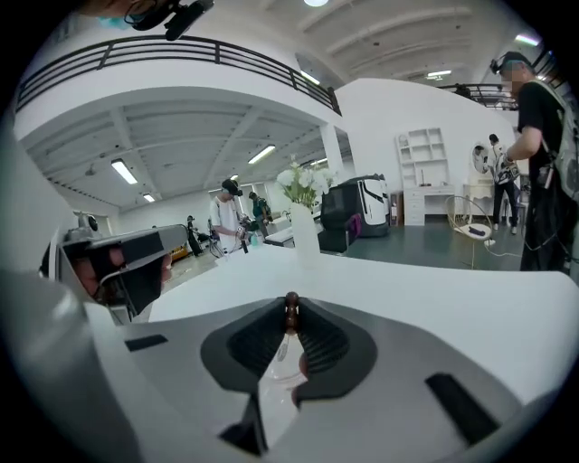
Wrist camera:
**Question:** Which is nearer to the camera, would you say: point (344, 157) or point (376, 254)?
**Answer:** Point (376, 254)

**Question:** Point (213, 191) — depth?
**Answer:** 6.23m

**Question:** What's the as-the-crow-flies distance from point (213, 191) to point (376, 254)?
**Answer:** 7.20m

**Question:** What is the distance between the camera and point (373, 113)?
**Answer:** 2.42m

